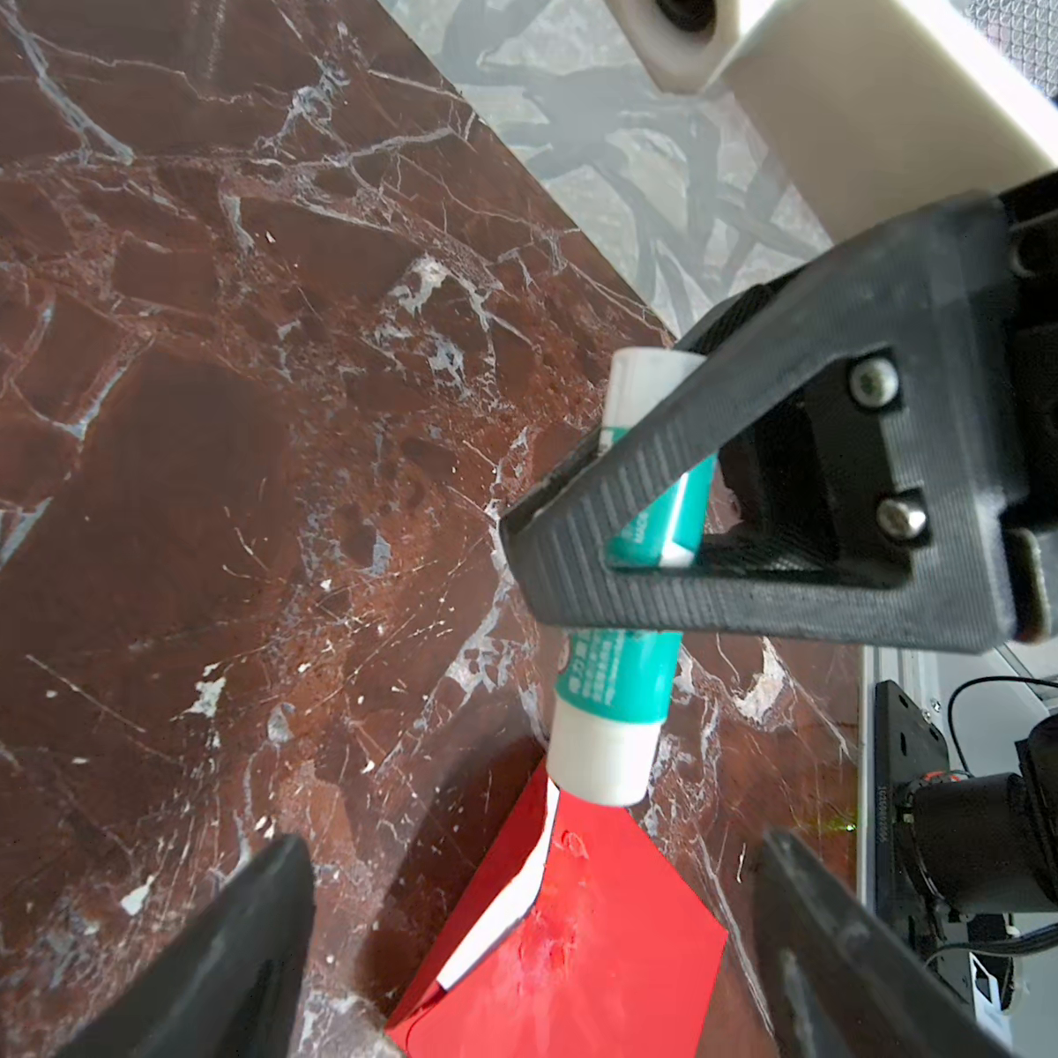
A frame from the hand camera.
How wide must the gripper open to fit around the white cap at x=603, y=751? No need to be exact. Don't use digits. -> Two centimetres
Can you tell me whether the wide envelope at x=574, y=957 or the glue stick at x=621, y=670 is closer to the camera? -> The glue stick
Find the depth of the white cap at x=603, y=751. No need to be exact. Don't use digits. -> Eleven centimetres
